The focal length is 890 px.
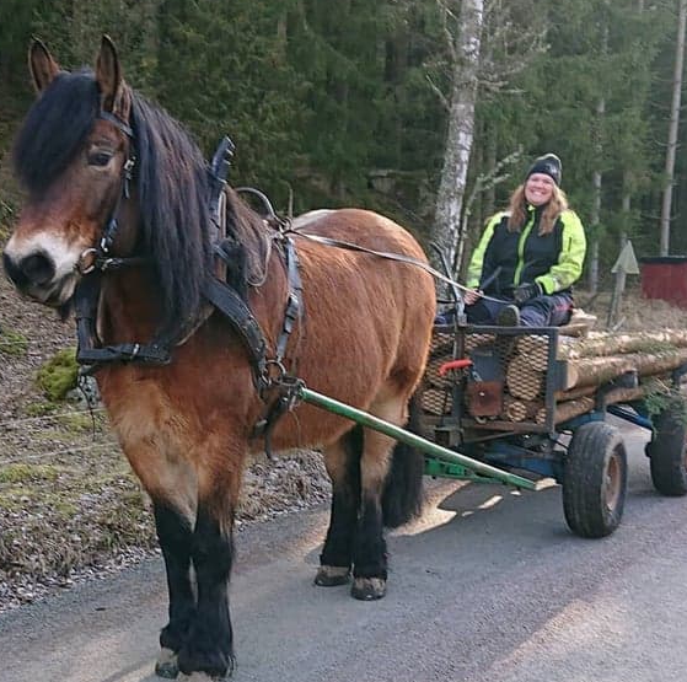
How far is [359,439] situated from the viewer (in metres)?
4.80

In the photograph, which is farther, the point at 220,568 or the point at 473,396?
the point at 473,396

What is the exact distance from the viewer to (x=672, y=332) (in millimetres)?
7122

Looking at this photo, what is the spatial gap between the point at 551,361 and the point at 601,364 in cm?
74

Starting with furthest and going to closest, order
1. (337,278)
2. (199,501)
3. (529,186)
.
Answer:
(529,186) → (337,278) → (199,501)

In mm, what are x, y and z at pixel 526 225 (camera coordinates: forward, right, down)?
(6189, 1260, -799)

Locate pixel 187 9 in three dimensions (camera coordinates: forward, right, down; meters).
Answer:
(13.16, -2.35, -5.00)

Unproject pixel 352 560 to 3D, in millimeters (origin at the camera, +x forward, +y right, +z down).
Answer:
(4647, 42, 1137)

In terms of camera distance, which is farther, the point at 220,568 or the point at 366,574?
the point at 366,574

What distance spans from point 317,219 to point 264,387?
1.80 metres

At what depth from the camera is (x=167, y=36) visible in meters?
14.2

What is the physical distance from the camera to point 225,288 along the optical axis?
10.7 feet

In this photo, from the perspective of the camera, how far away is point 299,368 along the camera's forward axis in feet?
12.6

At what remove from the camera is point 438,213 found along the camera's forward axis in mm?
11080

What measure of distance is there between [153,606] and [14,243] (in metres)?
2.22

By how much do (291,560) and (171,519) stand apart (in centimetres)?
155

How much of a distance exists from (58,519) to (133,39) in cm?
933

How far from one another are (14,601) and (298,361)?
183 cm

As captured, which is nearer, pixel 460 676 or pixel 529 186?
pixel 460 676

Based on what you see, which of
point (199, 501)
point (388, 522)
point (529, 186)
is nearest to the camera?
point (199, 501)

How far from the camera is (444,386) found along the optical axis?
559 cm

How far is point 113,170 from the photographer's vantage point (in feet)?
9.39

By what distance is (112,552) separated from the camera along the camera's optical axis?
483cm
